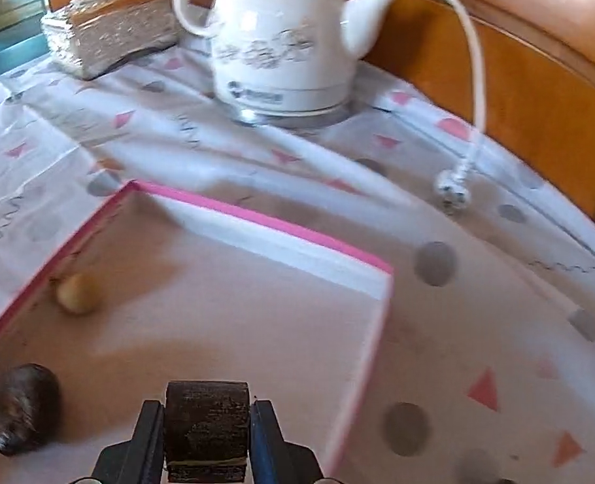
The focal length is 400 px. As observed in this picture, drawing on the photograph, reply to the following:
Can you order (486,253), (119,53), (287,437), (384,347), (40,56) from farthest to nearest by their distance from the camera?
(40,56), (119,53), (486,253), (384,347), (287,437)

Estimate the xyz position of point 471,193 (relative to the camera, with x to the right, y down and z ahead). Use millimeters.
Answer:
(164, -49, 353)

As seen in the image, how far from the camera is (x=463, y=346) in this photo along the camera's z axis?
0.781ft

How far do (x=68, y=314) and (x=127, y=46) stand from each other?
0.435m

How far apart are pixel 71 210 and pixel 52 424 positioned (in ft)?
0.610

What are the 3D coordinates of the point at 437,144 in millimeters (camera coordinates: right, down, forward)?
(150, -104, 398)

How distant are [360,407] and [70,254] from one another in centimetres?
19.4

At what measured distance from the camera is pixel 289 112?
37.8cm

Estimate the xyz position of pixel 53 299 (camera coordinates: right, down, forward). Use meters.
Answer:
(-0.147, 0.032, 0.211)

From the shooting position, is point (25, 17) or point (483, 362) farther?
point (25, 17)

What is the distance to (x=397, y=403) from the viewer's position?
0.205 meters

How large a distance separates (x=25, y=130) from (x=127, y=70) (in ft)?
0.552

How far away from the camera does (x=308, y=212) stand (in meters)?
0.288

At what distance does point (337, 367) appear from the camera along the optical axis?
0.695 ft

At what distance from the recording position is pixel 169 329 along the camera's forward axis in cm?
21.5

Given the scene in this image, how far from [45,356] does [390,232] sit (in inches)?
9.27

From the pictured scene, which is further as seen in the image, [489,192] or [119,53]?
[119,53]

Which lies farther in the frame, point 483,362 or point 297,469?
point 483,362

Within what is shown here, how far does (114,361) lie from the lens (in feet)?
0.643

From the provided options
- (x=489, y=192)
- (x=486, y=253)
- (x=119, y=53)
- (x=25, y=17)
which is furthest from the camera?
(x=25, y=17)

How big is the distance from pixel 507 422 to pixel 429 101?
326 millimetres

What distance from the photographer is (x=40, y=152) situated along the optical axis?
0.335 metres

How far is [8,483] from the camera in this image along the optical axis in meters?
0.135
